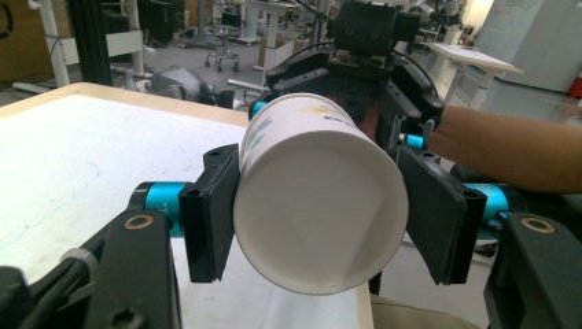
* **point (3, 183) depth:** 12.3 inches
* **point (564, 62) camera distance:** 152.7 inches
* **farther one between point (114, 151) and point (387, 99):** Point (114, 151)
* **point (468, 125) camera distance:** 13.3 inches
